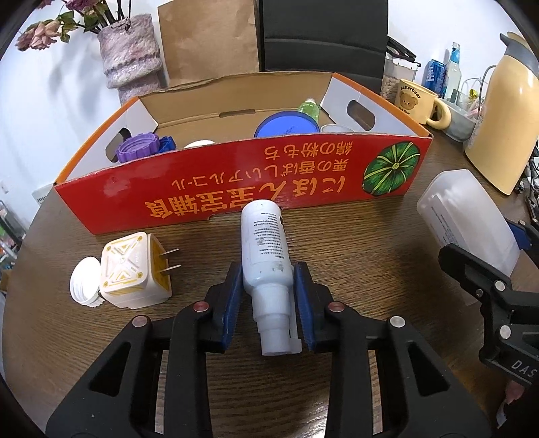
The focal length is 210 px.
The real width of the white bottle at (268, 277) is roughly 2.6 centimetres.
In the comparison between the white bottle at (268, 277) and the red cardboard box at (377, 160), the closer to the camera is the white bottle.
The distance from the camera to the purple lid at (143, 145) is 18.7 centimetres.
